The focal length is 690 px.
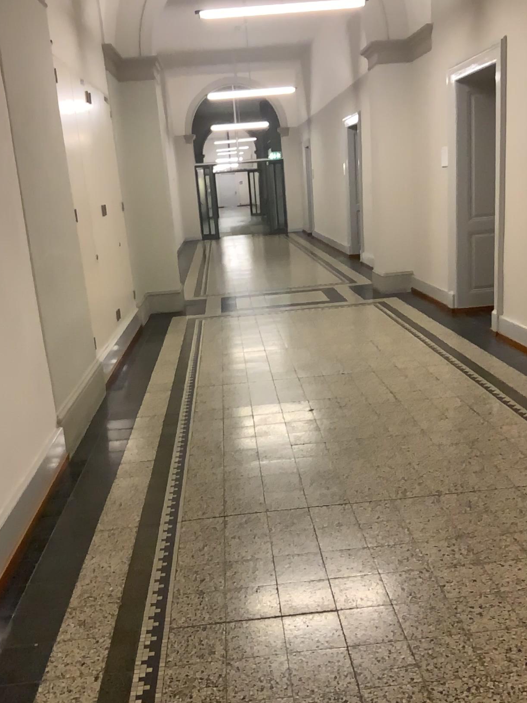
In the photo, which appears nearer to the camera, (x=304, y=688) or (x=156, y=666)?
(x=304, y=688)

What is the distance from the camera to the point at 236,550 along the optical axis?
291 centimetres

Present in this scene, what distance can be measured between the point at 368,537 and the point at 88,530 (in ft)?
4.18

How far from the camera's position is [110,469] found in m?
3.82

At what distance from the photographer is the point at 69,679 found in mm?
2211

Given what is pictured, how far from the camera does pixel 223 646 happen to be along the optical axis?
7.55 feet

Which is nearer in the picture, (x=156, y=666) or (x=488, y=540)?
(x=156, y=666)

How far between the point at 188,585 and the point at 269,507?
68 cm

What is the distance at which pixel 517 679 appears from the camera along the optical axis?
2058 millimetres

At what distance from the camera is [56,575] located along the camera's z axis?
2.81m

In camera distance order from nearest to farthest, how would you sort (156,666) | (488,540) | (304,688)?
(304,688), (156,666), (488,540)

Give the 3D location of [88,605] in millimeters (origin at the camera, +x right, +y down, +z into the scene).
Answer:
(-661, 956, 2606)

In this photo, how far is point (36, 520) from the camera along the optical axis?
3.23 meters

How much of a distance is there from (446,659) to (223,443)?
6.94 ft

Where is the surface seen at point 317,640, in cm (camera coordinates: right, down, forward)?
(18, 96, 230)

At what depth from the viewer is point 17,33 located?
152 inches

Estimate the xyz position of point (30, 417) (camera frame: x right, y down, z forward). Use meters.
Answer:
(-1.16, 0.33, 3.44)

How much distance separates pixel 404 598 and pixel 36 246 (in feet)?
8.89

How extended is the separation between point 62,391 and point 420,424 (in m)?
2.20

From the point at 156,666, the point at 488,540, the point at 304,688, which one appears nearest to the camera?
the point at 304,688

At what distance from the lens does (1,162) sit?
3.19 metres

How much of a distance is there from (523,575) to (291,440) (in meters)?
1.71
